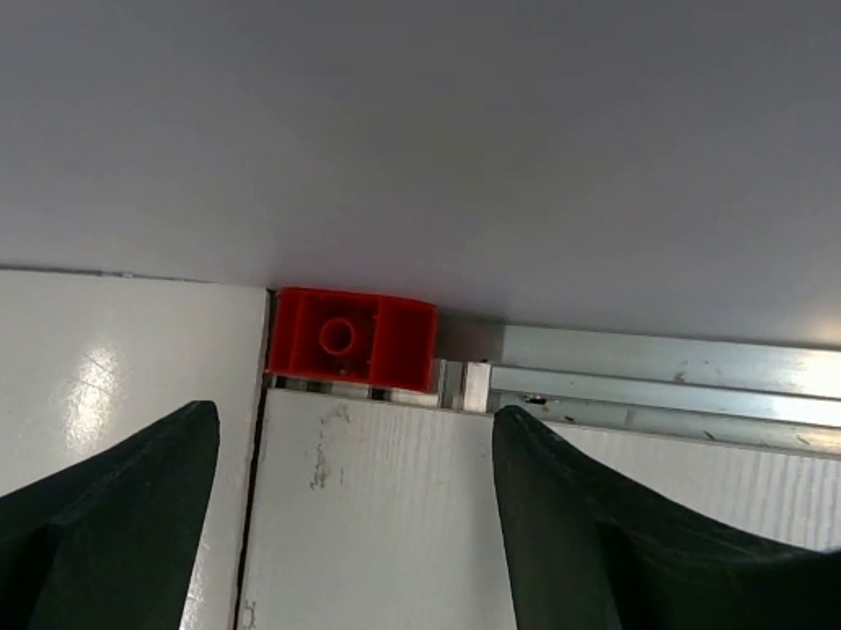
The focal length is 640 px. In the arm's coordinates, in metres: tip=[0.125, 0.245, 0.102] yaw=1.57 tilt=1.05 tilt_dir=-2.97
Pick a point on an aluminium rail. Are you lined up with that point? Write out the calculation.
Aluminium rail: pixel (690, 376)
Spot straight below the gripper: (430, 426)
Offset right in the picture ≈ 0.096 m
Offset up in the picture ≈ 0.019 m
Picture right, in the arm's axes = (cos(yaw), sin(yaw)) = (cos(1.57), sin(1.57)) = (0.001, 1.000)
Picture up, in the arm's axes = (-sin(yaw), cos(yaw)) = (-1.000, 0.001)
Move = offset right × picture right + offset up × picture up = 0.096 × (0.001, 1.000) + 0.019 × (-1.000, 0.001) = (-0.019, 0.096) m
Target = tip + move = (0.125, 0.245) + (-0.019, 0.096) = (0.106, 0.341) m
Length of the move = √((-0.019)² + 0.096²) = 0.098 m
Lined up (within 0.02 m)? 0.098 ≥ 0.02, so no
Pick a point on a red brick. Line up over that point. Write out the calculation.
Red brick: pixel (351, 337)
Spot straight below the gripper: (430, 426)
Offset right in the picture ≈ -0.027 m
Offset up in the picture ≈ 0.032 m
Picture right, in the arm's axes = (cos(yaw), sin(yaw)) = (cos(1.57), sin(1.57)) = (0.001, 1.000)
Picture up, in the arm's axes = (-sin(yaw), cos(yaw)) = (-1.000, 0.001)
Move = offset right × picture right + offset up × picture up = -0.027 × (0.001, 1.000) + 0.032 × (-1.000, 0.001) = (-0.032, -0.027) m
Target = tip + move = (0.125, 0.245) + (-0.032, -0.027) = (0.093, 0.218) m
Length of the move = √((-0.032)² + (-0.027)²) = 0.042 m
Lined up to begin with (within 0.02 m)? 0.042 ≥ 0.02, so no
